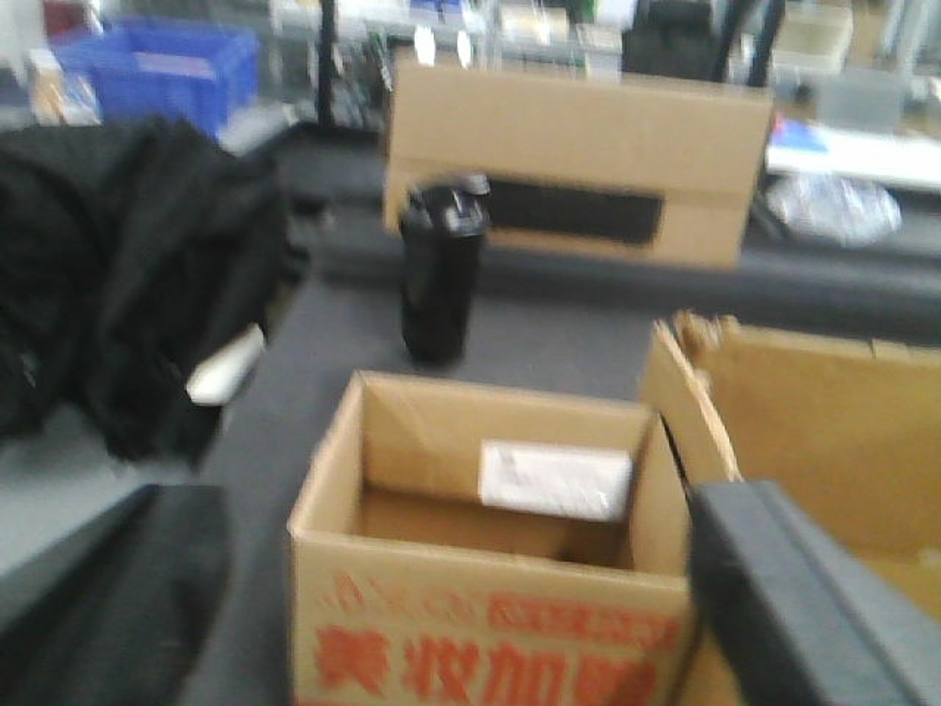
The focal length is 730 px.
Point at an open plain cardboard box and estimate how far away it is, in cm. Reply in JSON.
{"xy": [838, 428], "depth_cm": 51.5}
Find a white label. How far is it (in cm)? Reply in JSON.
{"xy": [556, 477], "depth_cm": 49.3}
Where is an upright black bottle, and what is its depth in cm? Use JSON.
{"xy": [443, 271], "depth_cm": 66.7}
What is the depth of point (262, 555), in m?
0.52
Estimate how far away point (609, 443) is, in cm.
47.9
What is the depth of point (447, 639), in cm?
35.8
